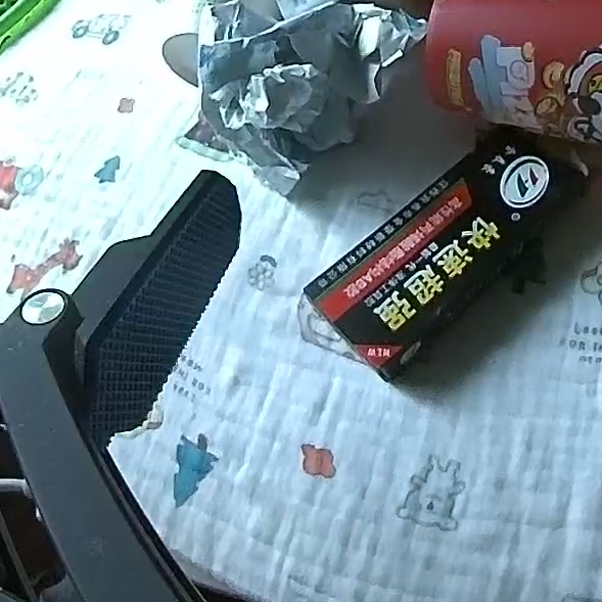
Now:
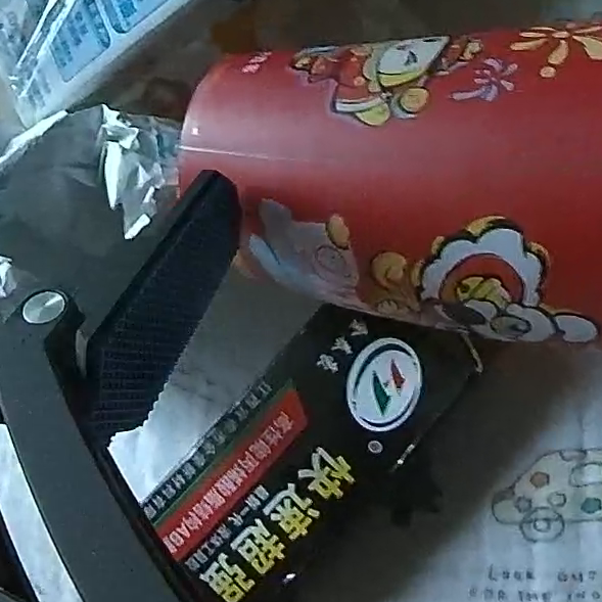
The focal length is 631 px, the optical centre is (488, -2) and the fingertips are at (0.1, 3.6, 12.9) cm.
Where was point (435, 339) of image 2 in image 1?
[559, 156]
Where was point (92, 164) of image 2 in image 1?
[348, 34]
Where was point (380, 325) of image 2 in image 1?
[526, 144]
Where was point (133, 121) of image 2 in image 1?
[383, 8]
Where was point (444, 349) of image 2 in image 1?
[563, 163]
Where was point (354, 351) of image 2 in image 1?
[506, 162]
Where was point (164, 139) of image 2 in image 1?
[407, 17]
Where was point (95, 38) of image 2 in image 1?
out of view
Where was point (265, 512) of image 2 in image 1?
[433, 259]
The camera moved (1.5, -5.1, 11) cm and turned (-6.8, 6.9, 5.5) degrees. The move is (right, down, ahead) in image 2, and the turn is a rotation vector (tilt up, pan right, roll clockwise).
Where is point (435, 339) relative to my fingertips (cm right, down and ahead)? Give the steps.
Same point in image 1: (559, 156)
Lens distortion: too large to triangulate
Depth by eye ≈ 13.6 cm
Right of the camera ≈ -1.3 cm
Down from the camera ≈ 8.2 cm
Offset = (right, down, depth) − fingertips = (-1.3, 8.2, 13.6) − (0.1, 3.6, 12.9) = (-1.4, 4.6, 0.7) cm
Would closing now pinch that exact spot? no
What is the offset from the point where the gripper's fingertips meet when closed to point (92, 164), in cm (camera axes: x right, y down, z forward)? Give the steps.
Same point in image 1: (348, 34)
Lens distortion: too large to triangulate
Depth by eye ≈ 13.6 cm
Right of the camera ≈ -10.3 cm
Down from the camera ≈ 4.3 cm
Offset = (right, down, depth) − fingertips = (-10.3, 4.3, 13.6) − (0.1, 3.6, 12.9) = (-10.4, 0.7, 0.7) cm
Would closing now pinch that exact spot? no
